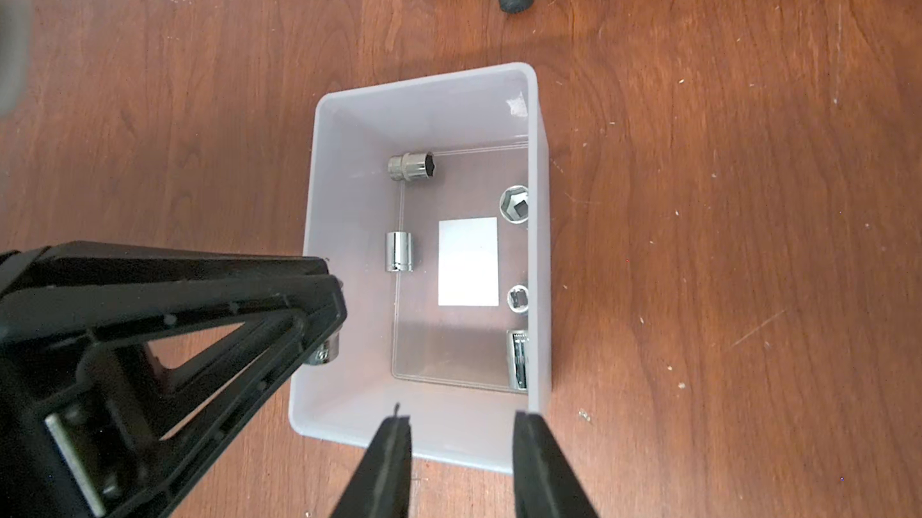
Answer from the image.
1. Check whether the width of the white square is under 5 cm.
Yes.
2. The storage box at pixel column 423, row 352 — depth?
About 24.3 cm.
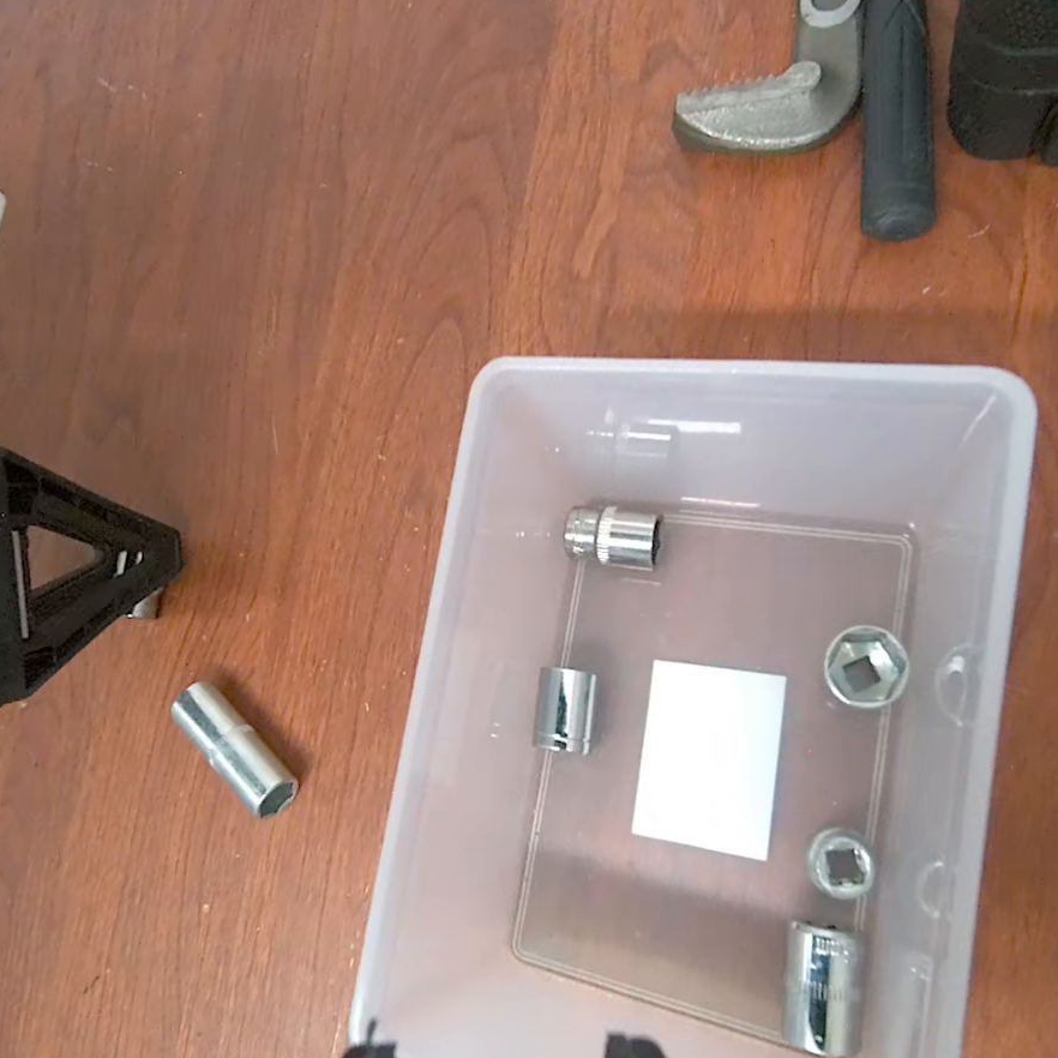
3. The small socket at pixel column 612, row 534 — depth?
About 22.2 cm.
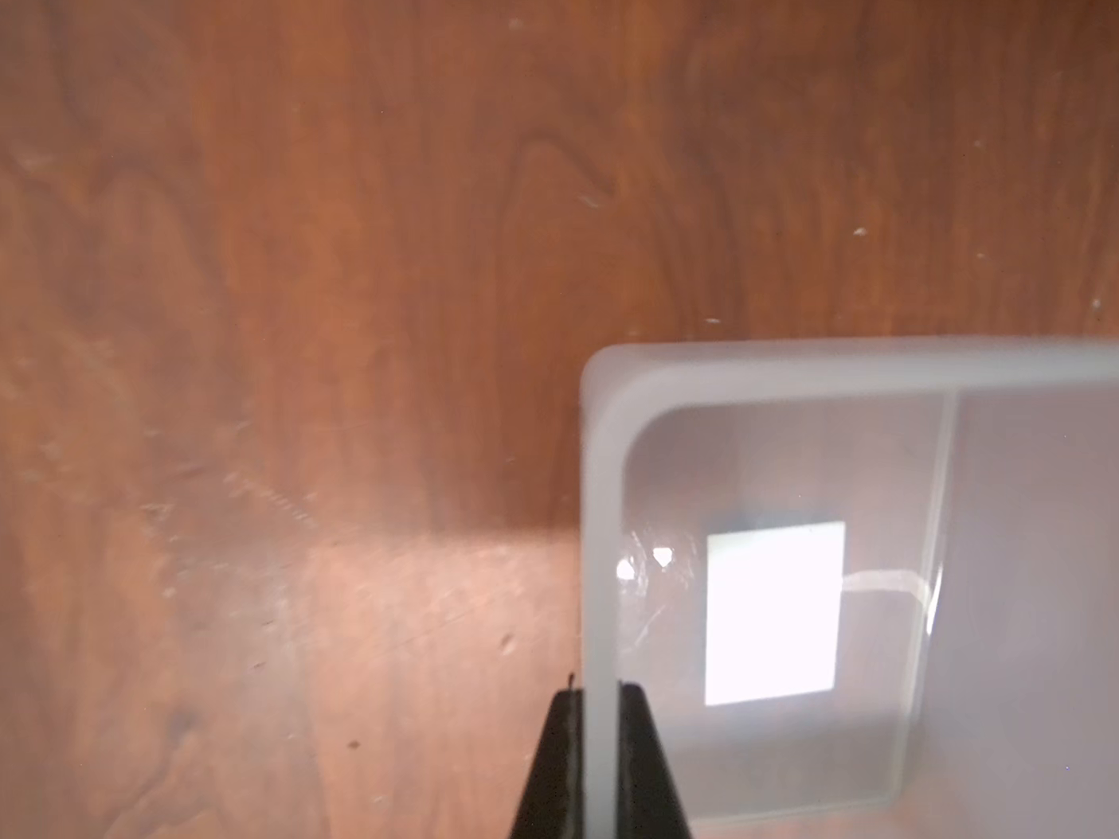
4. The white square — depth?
About 14.0 cm.
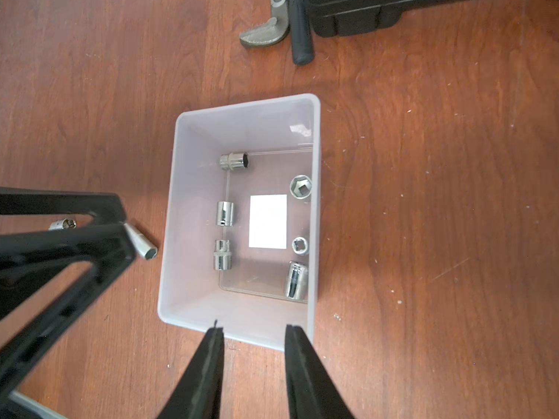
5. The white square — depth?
About 22.9 cm.
